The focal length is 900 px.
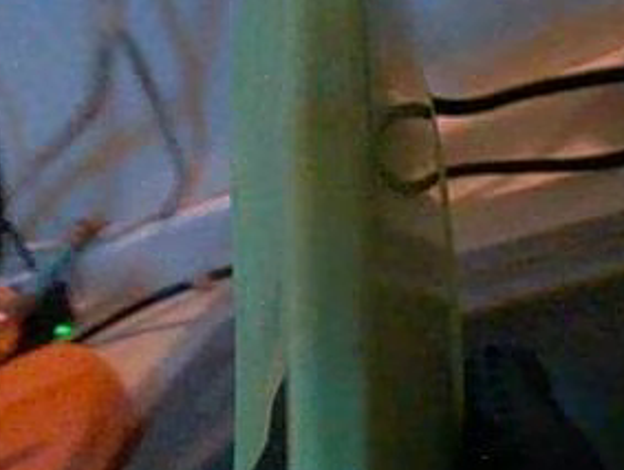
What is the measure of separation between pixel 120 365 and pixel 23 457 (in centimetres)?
7.5

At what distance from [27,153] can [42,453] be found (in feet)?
0.58

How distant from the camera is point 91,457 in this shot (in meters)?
0.33

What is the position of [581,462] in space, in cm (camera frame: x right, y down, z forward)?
(2.3, 1.9, 7.2)

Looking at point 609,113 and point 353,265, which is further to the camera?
point 609,113

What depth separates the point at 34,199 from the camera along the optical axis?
47.4 cm

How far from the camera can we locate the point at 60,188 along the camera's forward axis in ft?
1.54

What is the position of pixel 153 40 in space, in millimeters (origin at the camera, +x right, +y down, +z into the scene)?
(-72, -86, 407)

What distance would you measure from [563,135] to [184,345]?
19.0 centimetres

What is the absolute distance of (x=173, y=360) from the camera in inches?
15.54

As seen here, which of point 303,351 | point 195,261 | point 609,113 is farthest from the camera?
point 195,261

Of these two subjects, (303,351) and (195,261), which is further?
(195,261)

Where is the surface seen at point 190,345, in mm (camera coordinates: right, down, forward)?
(-56, 51, 400)

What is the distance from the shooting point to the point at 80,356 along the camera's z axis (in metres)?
0.39

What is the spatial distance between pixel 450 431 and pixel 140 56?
363 millimetres

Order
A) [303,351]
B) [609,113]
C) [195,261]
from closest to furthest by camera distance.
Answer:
[303,351] → [609,113] → [195,261]

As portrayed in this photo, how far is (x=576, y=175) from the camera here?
0.35 meters

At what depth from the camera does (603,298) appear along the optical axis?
28.6 cm

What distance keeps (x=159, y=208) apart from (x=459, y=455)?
16.02 inches

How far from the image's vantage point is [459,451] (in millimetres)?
78

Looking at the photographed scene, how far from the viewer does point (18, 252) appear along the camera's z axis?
494 mm

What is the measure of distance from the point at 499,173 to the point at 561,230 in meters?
0.05

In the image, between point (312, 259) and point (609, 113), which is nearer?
point (312, 259)
